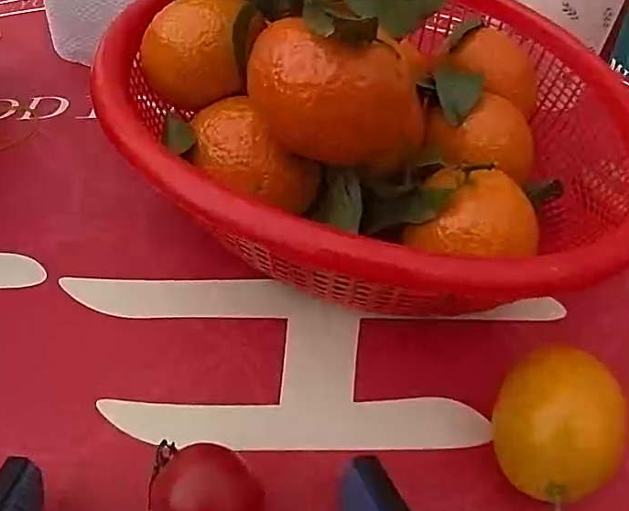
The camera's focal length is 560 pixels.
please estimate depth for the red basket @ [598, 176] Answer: 16.2 centimetres.
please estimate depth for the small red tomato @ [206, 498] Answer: 9.7 centimetres.
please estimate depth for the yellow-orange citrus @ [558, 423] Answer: 10.7 centimetres.
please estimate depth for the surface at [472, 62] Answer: 17.6 centimetres.
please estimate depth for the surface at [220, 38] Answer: 14.0 centimetres.
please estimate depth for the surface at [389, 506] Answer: 9.1 centimetres.
